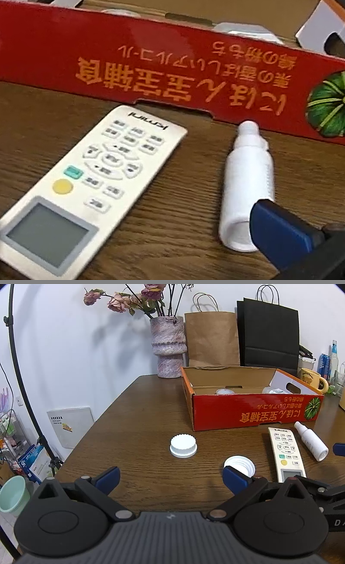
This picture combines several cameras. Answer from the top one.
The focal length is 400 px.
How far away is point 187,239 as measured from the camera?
0.206m

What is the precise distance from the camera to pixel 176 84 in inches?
11.29

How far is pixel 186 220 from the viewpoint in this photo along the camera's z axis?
0.712 feet

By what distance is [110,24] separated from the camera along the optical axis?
262mm

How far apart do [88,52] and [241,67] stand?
0.109 metres

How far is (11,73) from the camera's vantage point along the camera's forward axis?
0.295 meters

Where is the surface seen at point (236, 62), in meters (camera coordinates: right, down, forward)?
(0.045, -0.053, 0.271)

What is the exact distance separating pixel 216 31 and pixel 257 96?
2.30 inches

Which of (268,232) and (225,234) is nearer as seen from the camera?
(268,232)

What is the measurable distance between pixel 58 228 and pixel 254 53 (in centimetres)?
17.2

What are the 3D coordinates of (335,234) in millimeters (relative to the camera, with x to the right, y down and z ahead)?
(40, 24, 91)

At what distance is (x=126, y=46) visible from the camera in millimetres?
271

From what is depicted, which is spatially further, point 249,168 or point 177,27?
point 177,27

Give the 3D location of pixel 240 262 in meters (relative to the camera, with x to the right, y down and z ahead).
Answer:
(0.036, 0.063, 0.198)

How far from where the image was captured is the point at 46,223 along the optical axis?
17.8 centimetres

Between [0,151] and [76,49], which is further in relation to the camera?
[76,49]

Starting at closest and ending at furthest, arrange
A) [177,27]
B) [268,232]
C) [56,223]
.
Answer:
[268,232], [56,223], [177,27]

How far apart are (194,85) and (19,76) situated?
0.451ft

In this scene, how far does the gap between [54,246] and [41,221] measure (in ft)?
0.051

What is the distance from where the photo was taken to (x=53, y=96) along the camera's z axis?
29.5 cm

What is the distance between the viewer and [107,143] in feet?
0.733

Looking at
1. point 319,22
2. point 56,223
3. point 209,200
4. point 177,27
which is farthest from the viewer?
point 319,22

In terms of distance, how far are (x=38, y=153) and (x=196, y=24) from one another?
0.309 m
